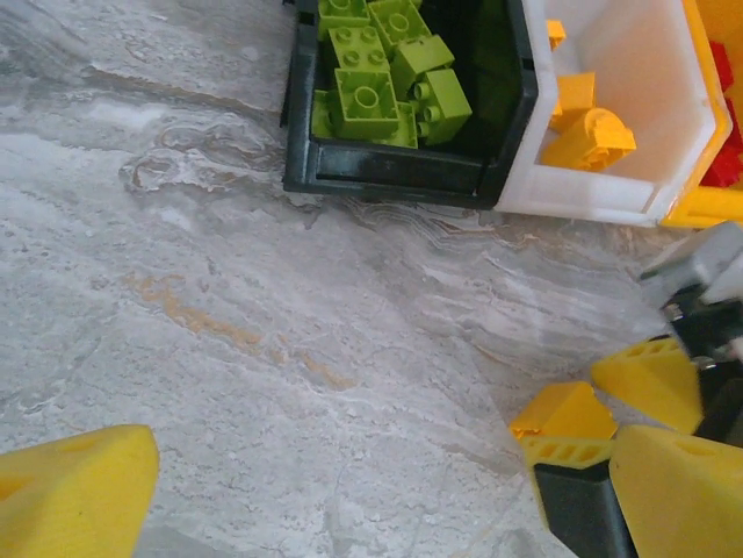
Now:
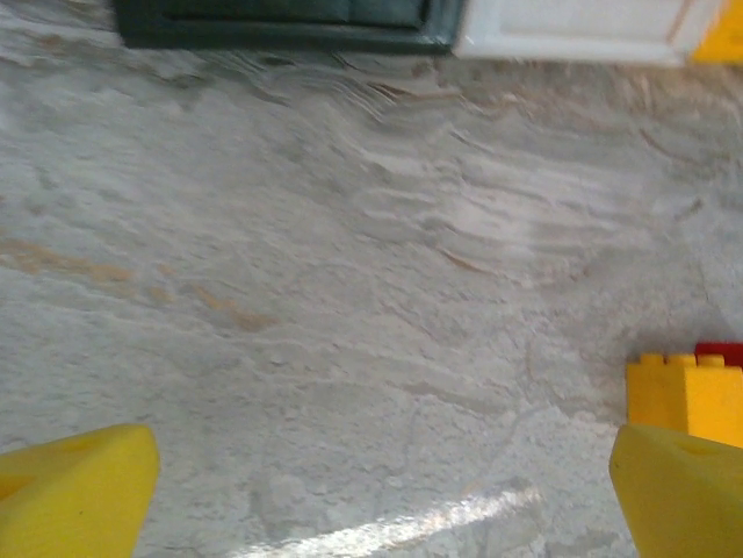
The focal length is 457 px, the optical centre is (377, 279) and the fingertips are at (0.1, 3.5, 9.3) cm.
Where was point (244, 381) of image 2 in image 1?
[328, 426]
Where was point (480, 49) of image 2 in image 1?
[512, 207]
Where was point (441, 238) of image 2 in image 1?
[475, 336]
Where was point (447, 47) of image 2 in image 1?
[491, 205]
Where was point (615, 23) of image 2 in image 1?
[605, 199]
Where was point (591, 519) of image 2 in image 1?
out of view
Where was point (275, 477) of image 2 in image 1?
[343, 503]
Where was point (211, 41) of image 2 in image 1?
[339, 191]
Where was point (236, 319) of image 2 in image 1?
[327, 379]
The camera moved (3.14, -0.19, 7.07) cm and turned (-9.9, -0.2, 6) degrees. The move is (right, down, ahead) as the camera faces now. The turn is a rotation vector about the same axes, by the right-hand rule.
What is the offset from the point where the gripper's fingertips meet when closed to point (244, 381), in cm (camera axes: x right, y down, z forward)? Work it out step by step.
Match in image 1: (328, 426)
Lens distortion: small
Corrected for the turn = (328, 426) rotated by (9.9, 0.2, -6) degrees = (343, 347)
Disparity in x = 343 − 244 = 99 px
Pixels from centre = 343 − 377 = -34 px
Depth = (focal length × move right − pixels from centre × move ahead) / disparity = (457 × 3.14 − (-34) × 7.07) / 99 = (1434.98 − (-240.38)) / 99 = 1675.36 / 99 = 16.9 cm
Right of the camera = (x − centre x) × depth / focal length = (244 − 377) × 16.9 / 457 = -4.9 cm
Down from the camera = (y − centre y) × depth / focal length = (381 − 279) × 16.9 / 457 = 3.8 cm
Offset = (right, down, depth) − fingertips = (-4.9, 3.8, 16.9) − (0.1, 3.5, 9.3) = (-5.0, 0.3, 7.6) cm
If I closed now, would that point be between the fingertips? no
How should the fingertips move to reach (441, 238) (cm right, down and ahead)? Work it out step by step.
Match in image 1: (475, 336)
Lens distortion: small
Corrected for the turn = (475, 336) rotated by (9.9, 0.2, -6) degrees = (477, 246)
Disparity in x = 477 − 441 = 36 px
Pixels from centre = 477 − 377 = 100 px
Depth = (focal length × move right − pixels from centre × move ahead) / disparity = (457 × 3.14 − 100 × 7.07) / 36 = (1434.98 − 707) / 36 = 727.98 / 36 = 20.2 cm
Right of the camera = (x − centre x) × depth / focal length = (441 − 377) × 20.2 / 457 = 2.8 cm
Down from the camera = (y − centre y) × depth / focal length = (238 − 279) × 20.2 / 457 = -1.8 cm
Offset = (right, down, depth) − fingertips = (2.8, -1.8, 20.2) − (0.1, 3.5, 9.3) = (2.7, -5.3, 10.9) cm
If I closed now, would that point be between the fingertips? no
